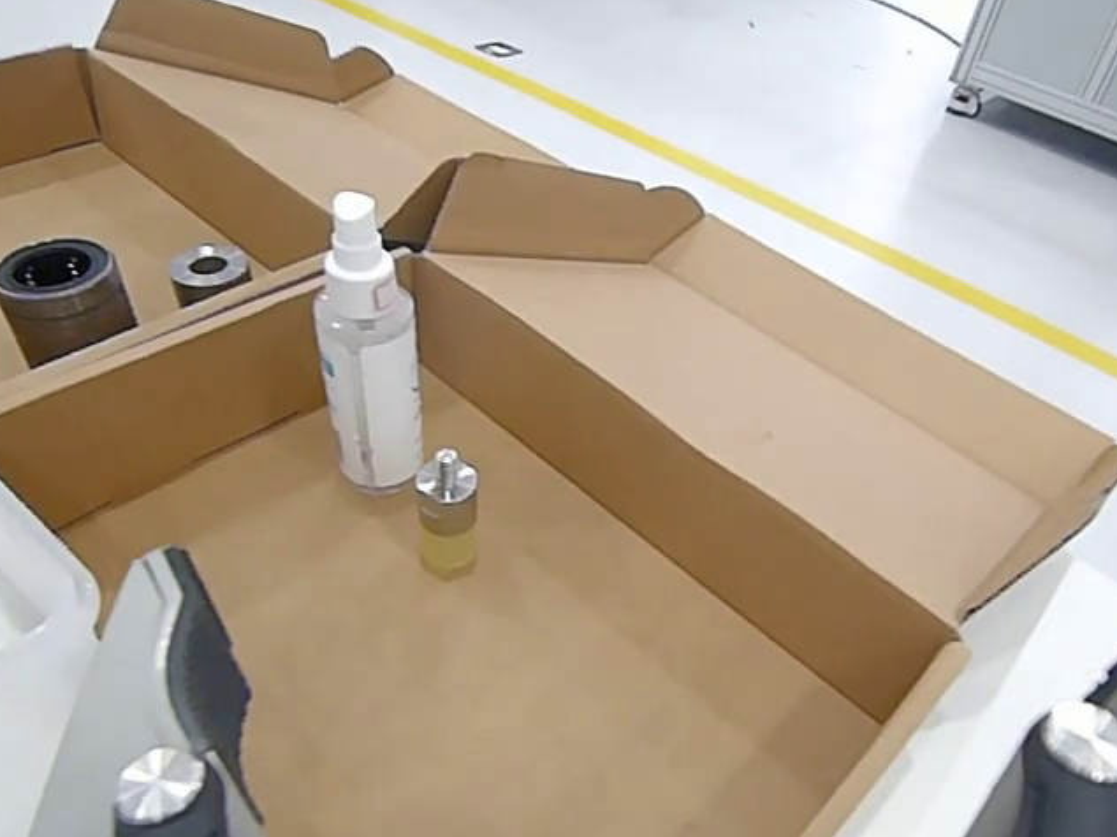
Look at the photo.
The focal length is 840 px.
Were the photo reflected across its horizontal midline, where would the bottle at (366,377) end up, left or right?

left

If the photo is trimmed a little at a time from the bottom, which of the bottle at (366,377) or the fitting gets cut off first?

the fitting

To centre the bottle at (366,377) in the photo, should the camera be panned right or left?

left

